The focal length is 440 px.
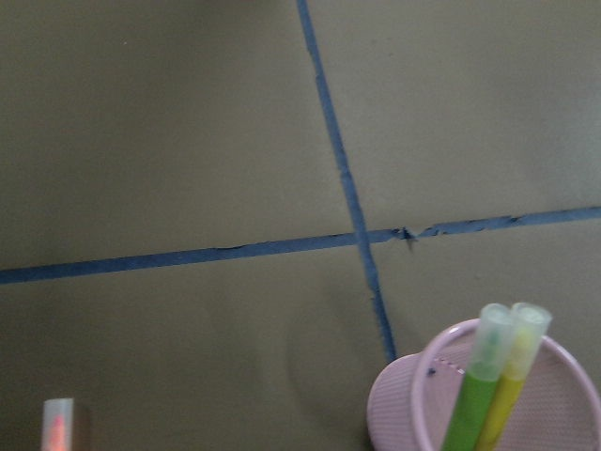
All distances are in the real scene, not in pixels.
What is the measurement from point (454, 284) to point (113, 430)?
0.818 feet

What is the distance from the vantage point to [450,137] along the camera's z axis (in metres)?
0.383

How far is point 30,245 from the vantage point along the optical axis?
0.307 metres

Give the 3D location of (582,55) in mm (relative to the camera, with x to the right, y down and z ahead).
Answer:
(288, -176, 444)

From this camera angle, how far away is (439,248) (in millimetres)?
337

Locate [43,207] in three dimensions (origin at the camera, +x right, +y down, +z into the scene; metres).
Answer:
(-0.189, -0.015, 0.320)

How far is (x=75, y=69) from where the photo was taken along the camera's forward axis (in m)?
0.375

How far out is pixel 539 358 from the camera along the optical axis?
0.222 meters

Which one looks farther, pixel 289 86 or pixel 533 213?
pixel 289 86

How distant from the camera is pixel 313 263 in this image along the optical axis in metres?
0.322

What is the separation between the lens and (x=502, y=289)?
0.327 metres

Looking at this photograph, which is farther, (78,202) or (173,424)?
(78,202)

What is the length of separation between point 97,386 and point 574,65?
1.667 feet

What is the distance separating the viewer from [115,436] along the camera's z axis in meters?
0.263

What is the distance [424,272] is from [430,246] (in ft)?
0.074

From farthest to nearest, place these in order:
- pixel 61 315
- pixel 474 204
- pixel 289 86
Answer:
1. pixel 289 86
2. pixel 474 204
3. pixel 61 315

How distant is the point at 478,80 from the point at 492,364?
0.304 meters

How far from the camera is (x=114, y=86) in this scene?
0.371 metres

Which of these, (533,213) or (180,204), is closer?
(180,204)

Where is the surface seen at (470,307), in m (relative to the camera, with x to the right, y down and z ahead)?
(0.124, 0.058, 0.319)

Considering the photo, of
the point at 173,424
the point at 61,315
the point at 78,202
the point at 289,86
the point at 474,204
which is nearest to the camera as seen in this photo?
the point at 173,424

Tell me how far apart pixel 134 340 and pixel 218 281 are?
6.6 cm

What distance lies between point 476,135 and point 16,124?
384 mm
